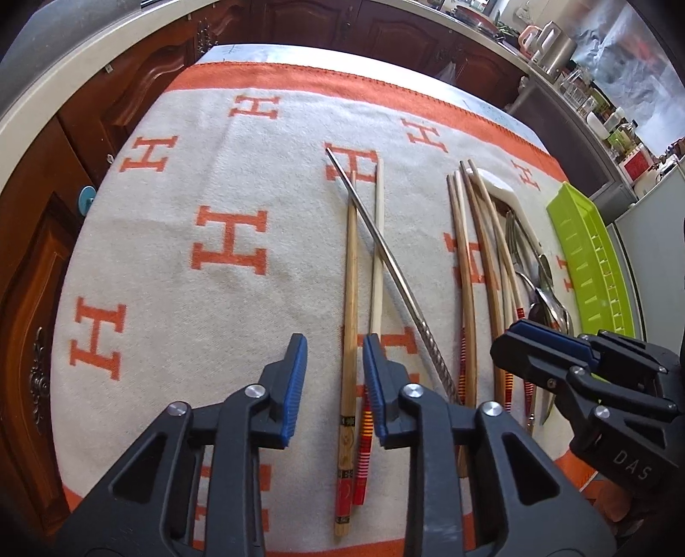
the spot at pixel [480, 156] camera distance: 26 cm.
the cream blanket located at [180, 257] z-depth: 14 cm.
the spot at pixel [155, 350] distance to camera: 11 cm.
